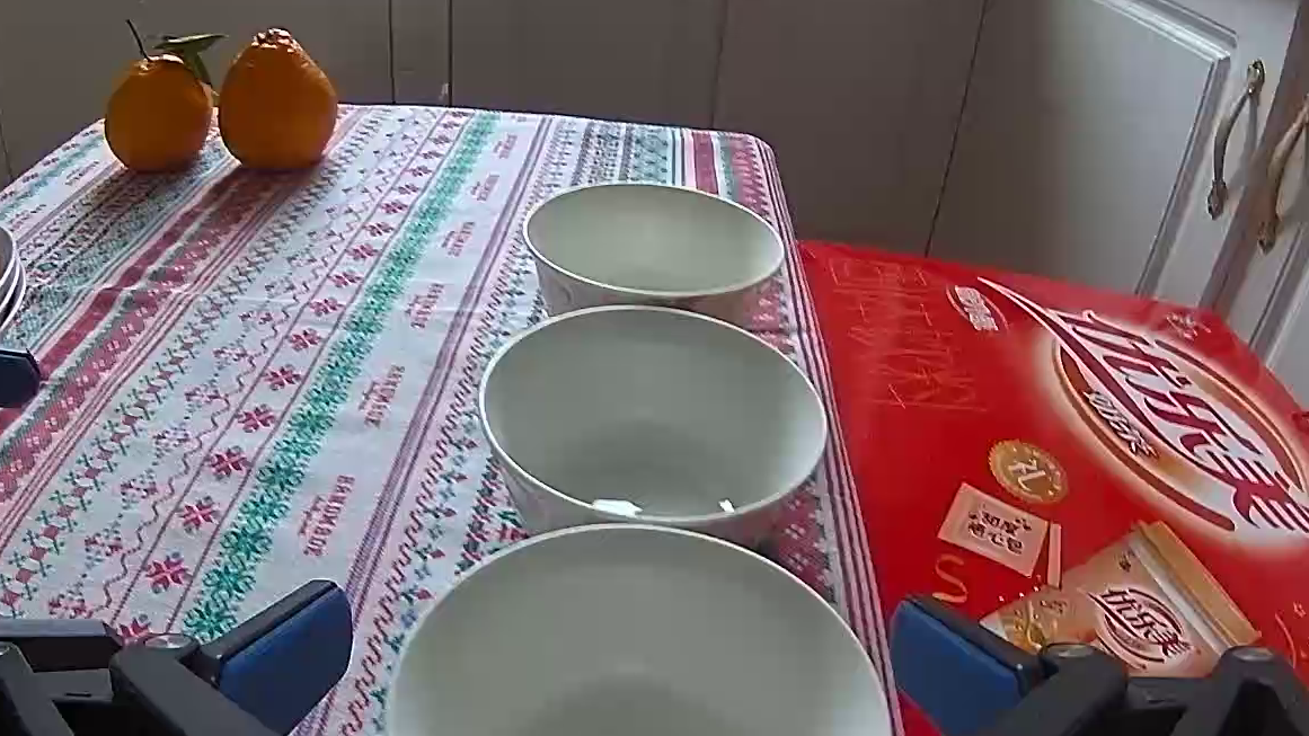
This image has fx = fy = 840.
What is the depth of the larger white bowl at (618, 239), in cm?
35.9
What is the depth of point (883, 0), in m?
1.04
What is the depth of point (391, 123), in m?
0.58
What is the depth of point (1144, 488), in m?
0.34
